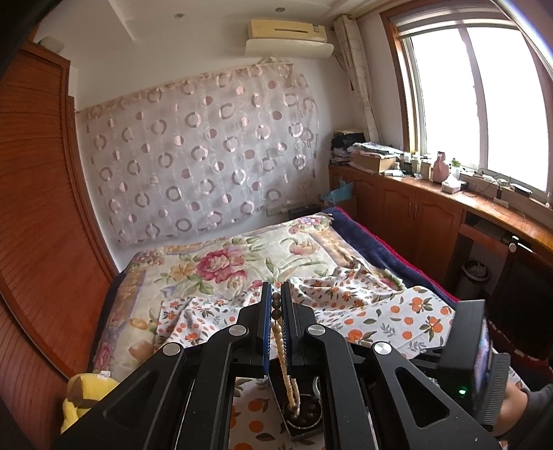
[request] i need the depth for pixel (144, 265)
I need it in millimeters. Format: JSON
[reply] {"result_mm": 1084}
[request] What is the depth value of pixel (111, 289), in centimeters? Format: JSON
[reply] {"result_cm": 89.9}
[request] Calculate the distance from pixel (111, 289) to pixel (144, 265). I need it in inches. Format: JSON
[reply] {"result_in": 10.3}
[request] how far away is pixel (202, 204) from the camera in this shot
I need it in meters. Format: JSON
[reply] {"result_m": 1.922}
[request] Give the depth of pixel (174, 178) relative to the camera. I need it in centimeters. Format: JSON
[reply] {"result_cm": 172.9}
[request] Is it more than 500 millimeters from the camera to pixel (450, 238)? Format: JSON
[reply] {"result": true}
